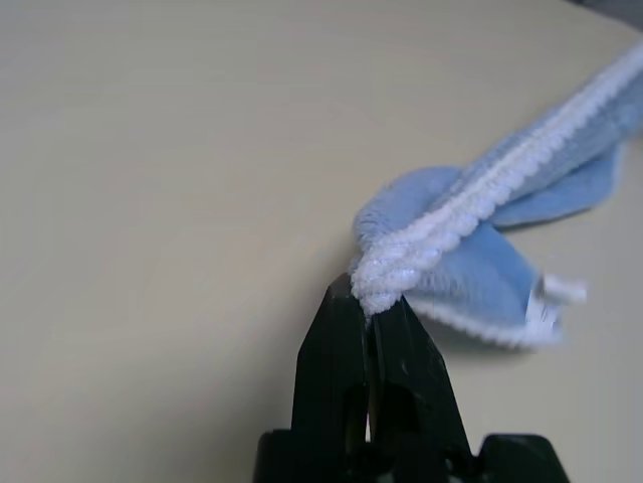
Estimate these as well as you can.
Camera-to-pixel (430, 373) range, in cm? -> 7.9
Estimate how far from the lens pixel (424, 409) is. In cm, please. -> 7.1
whether pixel (331, 314) is farther from the viewer than pixel (413, 445)
True or false? -> true
